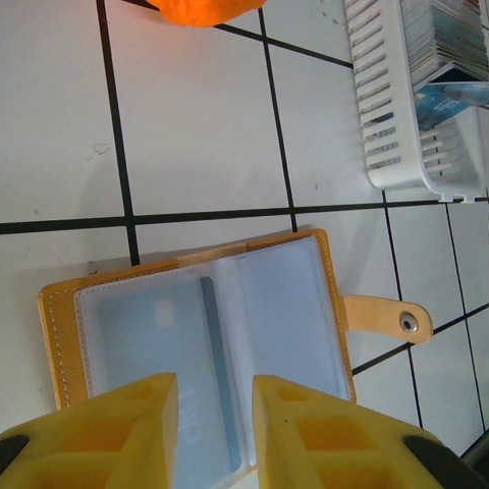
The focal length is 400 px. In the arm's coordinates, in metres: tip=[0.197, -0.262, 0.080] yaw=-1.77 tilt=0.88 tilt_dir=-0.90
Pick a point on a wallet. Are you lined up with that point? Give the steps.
Wallet: pixel (200, 336)
Going straight down, the gripper lands at: (101, 366)
Error right in the image: about 0.042 m
Error up in the image: about 0.009 m
Image right, in the arm's axes = (cos(yaw), sin(yaw)) = (cos(-1.77), sin(-1.77)) = (-0.198, -0.980)
Image up, in the arm's axes = (-sin(yaw), cos(yaw)) = (0.980, -0.198)
Move = error right * image right + error up * image up = 0.042 * (-0.198, -0.980) + 0.009 * (0.980, -0.198) = (0.001, -0.043) m
Goal = tip + move = (0.197, -0.262) + (0.001, -0.043) = (0.198, -0.305) m
Length of the move = sqrt(0.001^2 + (-0.043)^2) = 0.043 m
Lined up (within 0.02 m)? 0.043 >= 0.02, so no
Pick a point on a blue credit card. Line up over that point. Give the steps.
Blue credit card: pixel (450, 96)
Going straight down, the gripper lands at: (101, 366)
Error right in the image: about 0.194 m
Error up in the image: about 0.151 m
Image right, in the arm's axes = (cos(yaw), sin(yaw)) = (cos(-1.77), sin(-1.77)) = (-0.198, -0.980)
Image up, in the arm's axes = (-sin(yaw), cos(yaw)) = (0.980, -0.198)
Move = error right * image right + error up * image up = 0.194 * (-0.198, -0.980) + 0.151 * (0.980, -0.198) = (0.110, -0.220) m
Goal = tip + move = (0.197, -0.262) + (0.110, -0.220) = (0.307, -0.482) m
Length of the move = sqrt(0.110^2 + (-0.220)^2) = 0.246 m
Lined up to begin with (within 0.02 m)? 0.246 >= 0.02, so no
